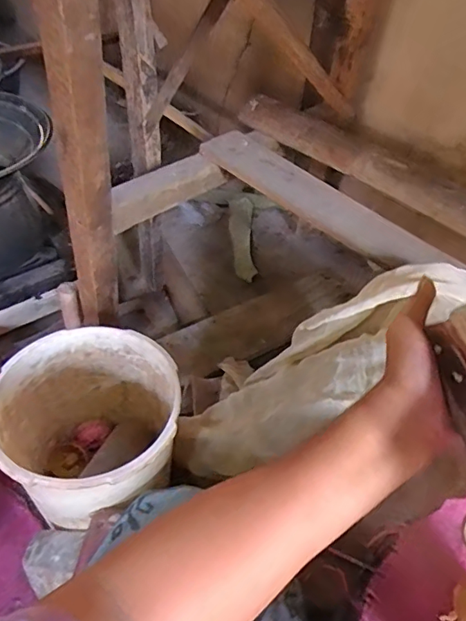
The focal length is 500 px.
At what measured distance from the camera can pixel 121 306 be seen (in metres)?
1.047

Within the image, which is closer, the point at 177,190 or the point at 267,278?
the point at 177,190

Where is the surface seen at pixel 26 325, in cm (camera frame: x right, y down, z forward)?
(-41.1, 3.0, 99.5)

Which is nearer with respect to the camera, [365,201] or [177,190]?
[177,190]

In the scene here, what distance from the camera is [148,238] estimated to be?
1.037 m

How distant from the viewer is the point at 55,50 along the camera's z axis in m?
0.547

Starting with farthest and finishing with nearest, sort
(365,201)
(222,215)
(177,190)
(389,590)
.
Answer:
(222,215)
(365,201)
(177,190)
(389,590)

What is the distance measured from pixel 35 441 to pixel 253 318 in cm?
49.9

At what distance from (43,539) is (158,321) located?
511 mm

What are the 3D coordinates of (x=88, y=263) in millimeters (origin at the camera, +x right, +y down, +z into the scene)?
(-216, -70, 751)

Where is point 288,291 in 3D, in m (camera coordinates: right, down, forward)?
(0.124, -0.043, 1.135)

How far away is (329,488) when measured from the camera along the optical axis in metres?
0.322

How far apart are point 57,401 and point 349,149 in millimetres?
633

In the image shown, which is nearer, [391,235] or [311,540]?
[311,540]

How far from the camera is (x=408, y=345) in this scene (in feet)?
1.155

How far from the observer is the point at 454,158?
3.482 ft

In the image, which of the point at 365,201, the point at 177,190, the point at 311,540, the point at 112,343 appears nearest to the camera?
the point at 311,540

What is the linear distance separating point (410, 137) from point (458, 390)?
89.9 cm

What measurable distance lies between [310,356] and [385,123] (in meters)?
0.674

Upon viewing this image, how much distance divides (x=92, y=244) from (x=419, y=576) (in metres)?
0.575

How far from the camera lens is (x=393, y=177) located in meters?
0.837

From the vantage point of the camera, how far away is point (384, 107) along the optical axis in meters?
1.113

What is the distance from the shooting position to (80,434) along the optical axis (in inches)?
31.02
